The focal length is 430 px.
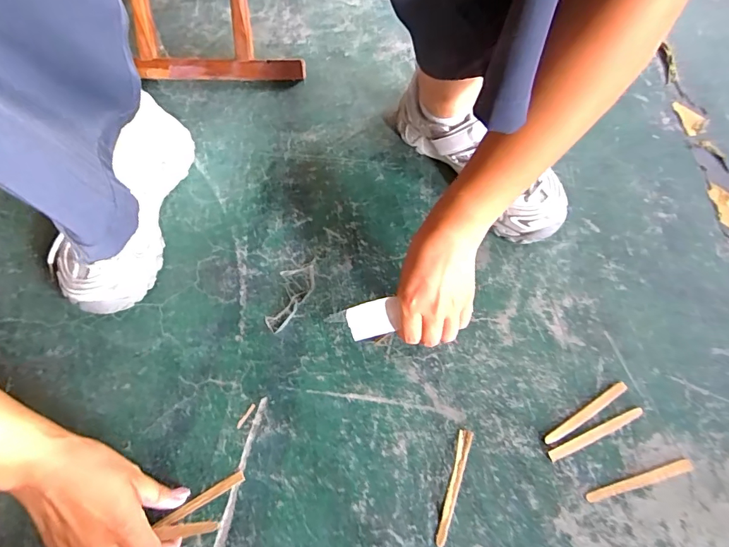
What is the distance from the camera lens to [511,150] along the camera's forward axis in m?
0.33

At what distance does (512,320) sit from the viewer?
48.7 cm

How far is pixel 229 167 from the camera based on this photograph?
0.59 m

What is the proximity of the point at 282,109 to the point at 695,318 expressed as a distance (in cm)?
59.5

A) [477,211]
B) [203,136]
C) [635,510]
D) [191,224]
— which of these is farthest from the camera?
[203,136]

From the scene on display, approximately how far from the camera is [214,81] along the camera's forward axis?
0.66 meters

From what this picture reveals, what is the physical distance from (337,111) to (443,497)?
0.51m

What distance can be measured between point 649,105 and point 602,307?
1.124 ft

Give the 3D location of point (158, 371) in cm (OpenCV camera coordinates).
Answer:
(-22.4, 10.7, 47.0)

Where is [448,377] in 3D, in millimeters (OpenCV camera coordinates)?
(91, 112, 461)

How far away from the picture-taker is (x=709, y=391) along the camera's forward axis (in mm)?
452

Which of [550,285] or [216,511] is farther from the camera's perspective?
[550,285]

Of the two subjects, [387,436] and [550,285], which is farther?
[550,285]

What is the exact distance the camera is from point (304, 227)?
545mm

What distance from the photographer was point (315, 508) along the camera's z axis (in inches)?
16.25

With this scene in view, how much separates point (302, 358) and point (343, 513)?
157 mm

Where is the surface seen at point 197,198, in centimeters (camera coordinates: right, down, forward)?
(-22.0, -9.9, 56.8)

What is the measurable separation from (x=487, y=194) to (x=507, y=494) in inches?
11.34

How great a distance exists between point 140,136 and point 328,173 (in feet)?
0.78

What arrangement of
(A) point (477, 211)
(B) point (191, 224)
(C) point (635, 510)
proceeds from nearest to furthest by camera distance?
(A) point (477, 211) → (C) point (635, 510) → (B) point (191, 224)

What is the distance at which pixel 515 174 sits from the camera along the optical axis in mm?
339

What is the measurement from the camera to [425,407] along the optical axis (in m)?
0.45

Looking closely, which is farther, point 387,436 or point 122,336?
point 122,336
